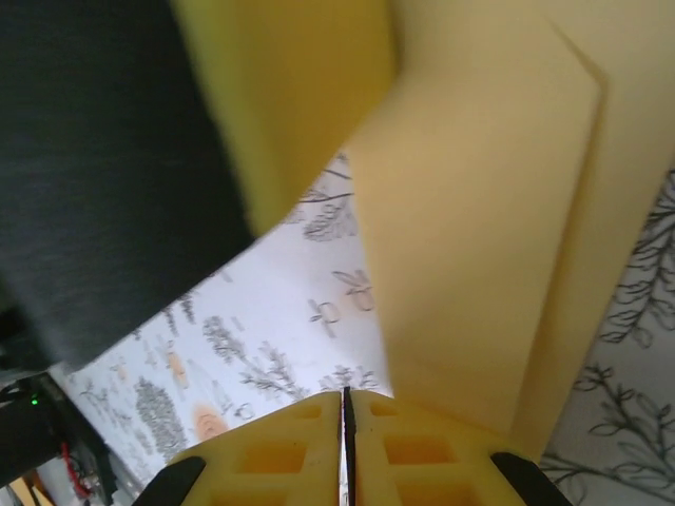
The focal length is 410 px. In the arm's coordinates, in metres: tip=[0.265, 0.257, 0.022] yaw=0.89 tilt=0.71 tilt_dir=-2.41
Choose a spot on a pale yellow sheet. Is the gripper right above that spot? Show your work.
Pale yellow sheet: at (467, 158)
Spot straight below the gripper: (376, 383)
Offset right in the picture ≈ 0.020 m
Offset up in the picture ≈ 0.056 m
Picture right, in the arm's axes = (cos(yaw), sin(yaw)) = (cos(0.89), sin(0.89)) = (0.629, 0.777)
Picture up, in the arm's axes = (-sin(yaw), cos(yaw)) = (-0.777, 0.629)
Move = offset right · picture right + offset up · picture up = 0.020 · (0.629, 0.777) + 0.056 · (-0.777, 0.629) = (-0.031, 0.051) m
Goal = tip + move = (0.265, 0.257) + (-0.031, 0.051) = (0.234, 0.308) m
Distance to move = √((-0.031)² + 0.051²) = 0.060 m
Lined up (within 0.02 m)? 0.060 ≥ 0.02, so no
